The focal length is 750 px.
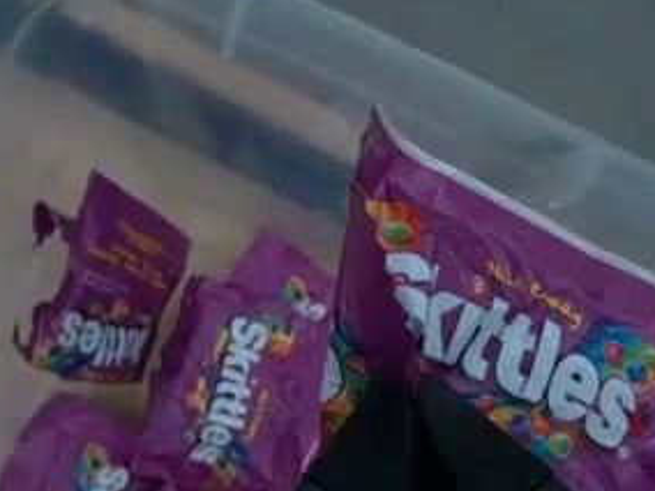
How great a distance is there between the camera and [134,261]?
251 mm

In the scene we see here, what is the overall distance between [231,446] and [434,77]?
0.159 m

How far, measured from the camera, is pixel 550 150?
0.172m

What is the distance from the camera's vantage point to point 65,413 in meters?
0.273

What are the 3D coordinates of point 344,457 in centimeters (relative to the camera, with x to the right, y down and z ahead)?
(0.2, 2.2, 7.8)

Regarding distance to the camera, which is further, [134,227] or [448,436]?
[134,227]

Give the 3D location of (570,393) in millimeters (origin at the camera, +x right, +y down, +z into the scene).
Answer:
(38, 23, 118)

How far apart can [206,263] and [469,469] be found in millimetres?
235

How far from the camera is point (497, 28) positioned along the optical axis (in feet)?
4.137

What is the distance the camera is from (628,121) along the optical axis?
50.43 inches

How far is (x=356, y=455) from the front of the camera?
78 millimetres

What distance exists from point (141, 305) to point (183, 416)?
42 mm

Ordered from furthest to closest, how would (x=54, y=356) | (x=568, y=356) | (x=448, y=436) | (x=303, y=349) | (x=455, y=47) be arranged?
(x=455, y=47)
(x=303, y=349)
(x=54, y=356)
(x=568, y=356)
(x=448, y=436)

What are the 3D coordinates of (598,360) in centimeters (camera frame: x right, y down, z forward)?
(4.3, 1.9, 12.0)

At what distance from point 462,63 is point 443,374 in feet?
3.895

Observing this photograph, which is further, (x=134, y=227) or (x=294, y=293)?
(x=294, y=293)

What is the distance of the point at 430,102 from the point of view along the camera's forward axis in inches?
6.66

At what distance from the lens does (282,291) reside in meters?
0.295

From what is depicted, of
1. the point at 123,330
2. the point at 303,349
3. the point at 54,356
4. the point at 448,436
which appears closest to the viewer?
the point at 448,436

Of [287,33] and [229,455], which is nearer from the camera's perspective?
[287,33]

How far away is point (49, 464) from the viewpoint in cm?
26.8

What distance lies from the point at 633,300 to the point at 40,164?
24.1cm
